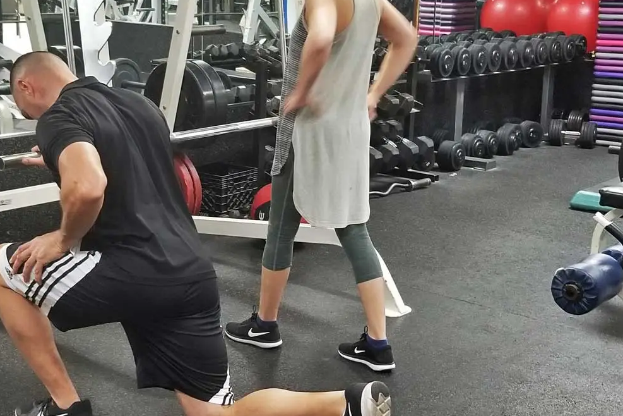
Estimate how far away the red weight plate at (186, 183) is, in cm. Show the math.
Edge pixels: (179, 153), (198, 212)
Physical size ≈ 26.6 cm
Size in pixels = √((198 - 179)² + (212 - 153)²) = 62 px
Focal length ≈ 910 px
Distance from the camera = focal length · physical size / size in pixels = 910 · 26.6 / 62 = 390.4 cm
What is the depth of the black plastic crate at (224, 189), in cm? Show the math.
Edge pixels: (201, 186), (259, 187)
Physical size ≈ 28.9 cm
Size in pixels = √((259 - 201)² + (187 - 186)²) = 58 px
Distance from the camera = focal length · physical size / size in pixels = 910 · 28.9 / 58 = 453.4 cm
